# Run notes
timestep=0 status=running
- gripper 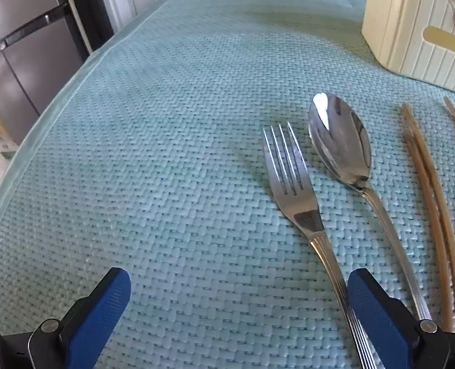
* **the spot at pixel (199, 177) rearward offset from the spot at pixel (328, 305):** 5.3 cm
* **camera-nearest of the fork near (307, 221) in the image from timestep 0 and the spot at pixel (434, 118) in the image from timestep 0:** the fork near (307, 221) in the image from timestep 0
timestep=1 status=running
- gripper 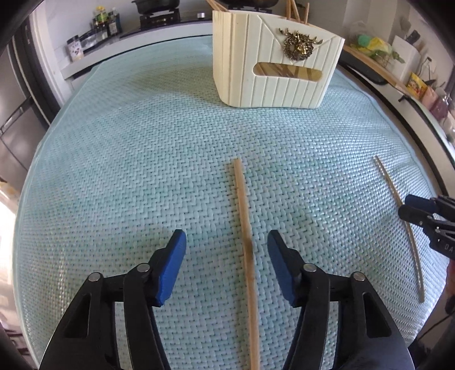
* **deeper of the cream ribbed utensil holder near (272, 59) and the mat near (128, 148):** the mat
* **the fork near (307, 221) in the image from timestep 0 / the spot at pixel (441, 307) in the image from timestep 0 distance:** 9.5 cm
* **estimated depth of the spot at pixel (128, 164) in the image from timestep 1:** 16.2 cm
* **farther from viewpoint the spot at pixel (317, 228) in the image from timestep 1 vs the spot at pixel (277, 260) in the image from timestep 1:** the spot at pixel (317, 228) in the image from timestep 1
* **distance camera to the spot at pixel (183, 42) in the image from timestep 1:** 39.1 cm
